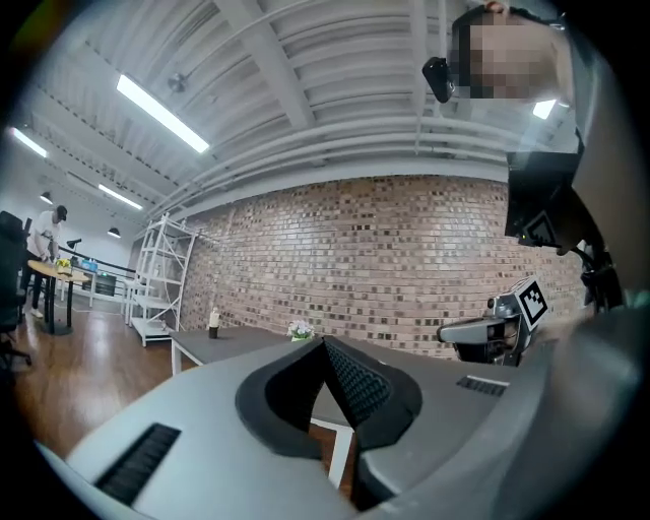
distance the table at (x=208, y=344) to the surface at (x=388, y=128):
2.43 m.
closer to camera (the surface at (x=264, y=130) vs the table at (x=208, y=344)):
The table at (x=208, y=344).
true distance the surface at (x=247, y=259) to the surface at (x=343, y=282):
1.15 m.
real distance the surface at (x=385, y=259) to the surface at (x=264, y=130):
2.08 m.
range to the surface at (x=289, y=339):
1.19 m.
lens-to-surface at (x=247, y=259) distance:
1.67 m.
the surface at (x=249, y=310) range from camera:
1.48 m.
